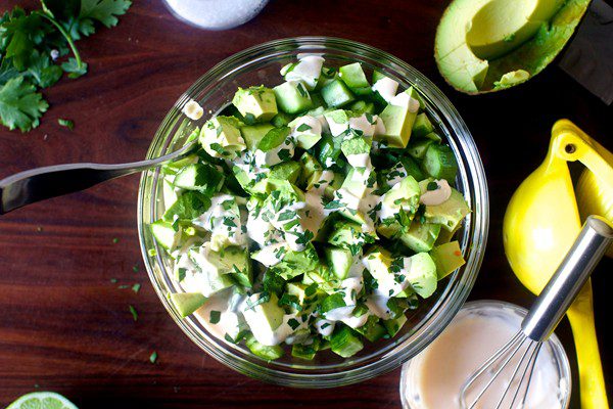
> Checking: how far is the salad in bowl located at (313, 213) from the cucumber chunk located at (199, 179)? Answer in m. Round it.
0.07 meters
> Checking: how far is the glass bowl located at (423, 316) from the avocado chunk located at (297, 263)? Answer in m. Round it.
0.11 meters
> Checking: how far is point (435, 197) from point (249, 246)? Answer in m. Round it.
0.11 meters
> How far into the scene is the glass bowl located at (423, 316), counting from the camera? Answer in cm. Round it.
63 centimeters
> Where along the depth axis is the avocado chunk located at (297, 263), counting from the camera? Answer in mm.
559 millimeters
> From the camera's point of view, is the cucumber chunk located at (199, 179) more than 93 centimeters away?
Nope
